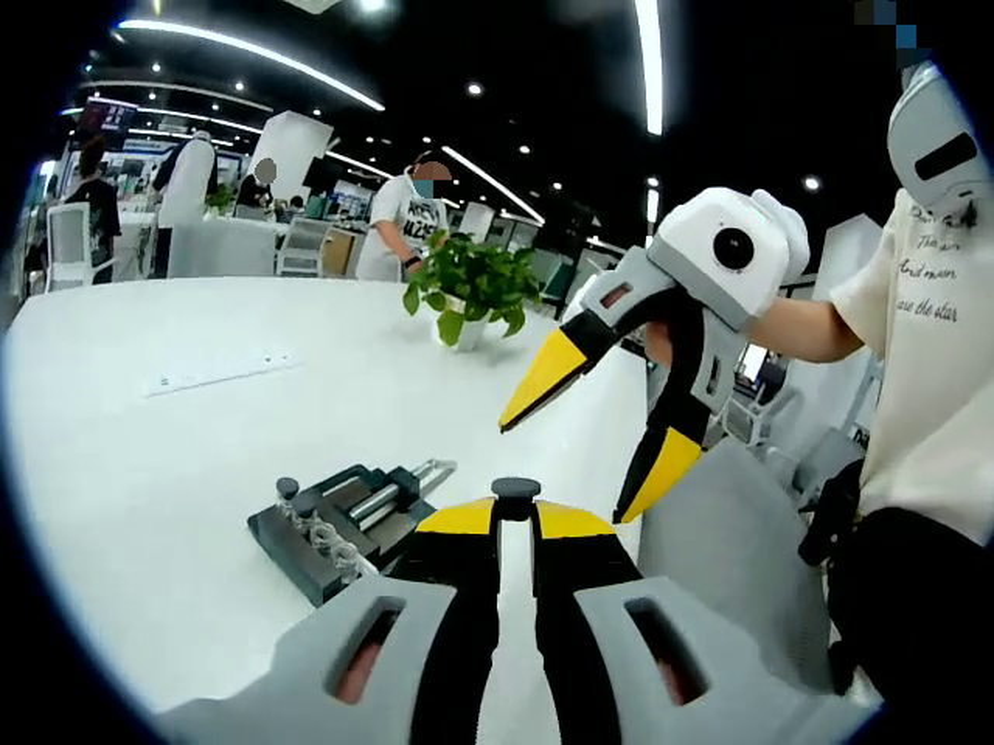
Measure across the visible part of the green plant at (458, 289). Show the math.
Real span ≈ 27.2 cm
Edges: (411, 279), (522, 304)
Span in pixels = √((522 - 411)² + (304 - 279)²) = 114 px
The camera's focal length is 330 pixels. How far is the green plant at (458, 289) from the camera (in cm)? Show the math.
Depth = focal length × real span / span in pixels = 330 × 27.2 / 114 = 78.7 cm
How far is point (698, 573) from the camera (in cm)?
23.4
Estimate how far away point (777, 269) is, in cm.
11.9
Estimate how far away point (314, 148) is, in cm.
377.5
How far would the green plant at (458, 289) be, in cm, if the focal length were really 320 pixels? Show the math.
Depth = focal length × real span / span in pixels = 320 × 27.2 / 114 = 76.4 cm
